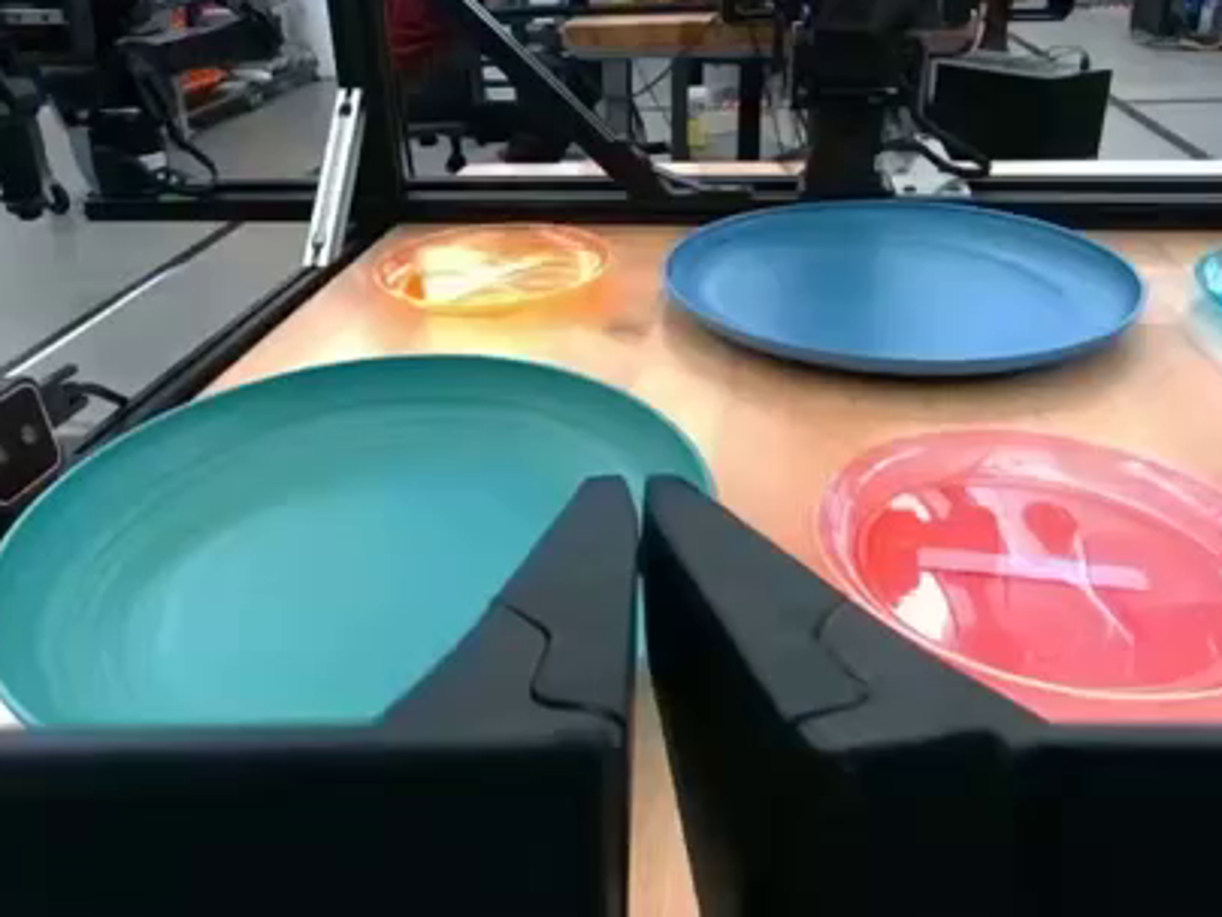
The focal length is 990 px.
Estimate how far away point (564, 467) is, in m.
0.41
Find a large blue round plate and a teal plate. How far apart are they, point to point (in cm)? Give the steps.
Large blue round plate: at (869, 285), depth ≈ 59.1 cm
Teal plate: at (264, 558), depth ≈ 39.2 cm
Gap across the image ≈ 33.5 cm
Depth gap = 59.1 - 39.2 = 19.9 cm
Distance = √(gap across the image² + depth gap²) = √(33.5² + 19.9²) = 39.0 cm
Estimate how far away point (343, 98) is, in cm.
76.9
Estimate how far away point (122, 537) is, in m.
0.38
